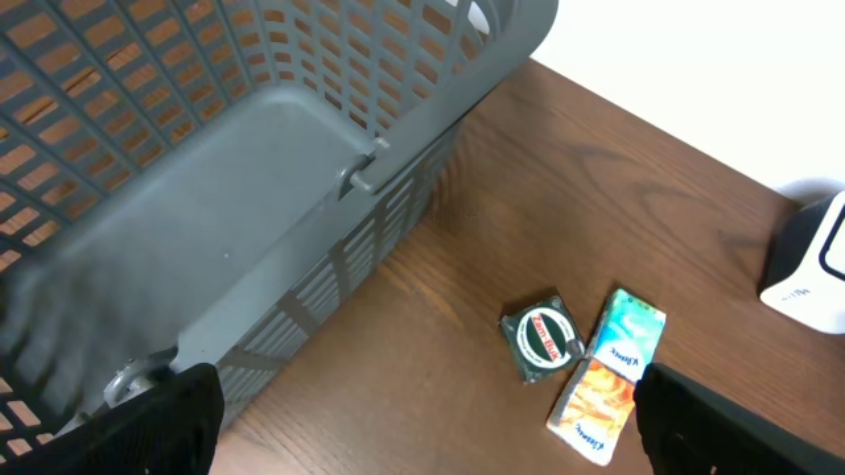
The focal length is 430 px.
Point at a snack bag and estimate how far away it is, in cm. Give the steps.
Position in the image: (594, 407)
Opposite edges: (574, 447), (615, 375)
Apparent span = √((615 − 574)² + (447 − 375)²) = 83 px
Actual span ≈ 7.3 cm
Depth = focal length × actual span ÷ apparent span = 430 × 7.3 ÷ 83 = 37.8 cm
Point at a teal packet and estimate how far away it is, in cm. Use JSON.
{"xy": [623, 345], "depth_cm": 39.7}
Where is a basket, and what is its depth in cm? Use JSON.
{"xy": [230, 127], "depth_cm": 45.0}
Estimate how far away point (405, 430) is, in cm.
38.2
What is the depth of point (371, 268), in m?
0.38
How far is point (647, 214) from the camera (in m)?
0.48
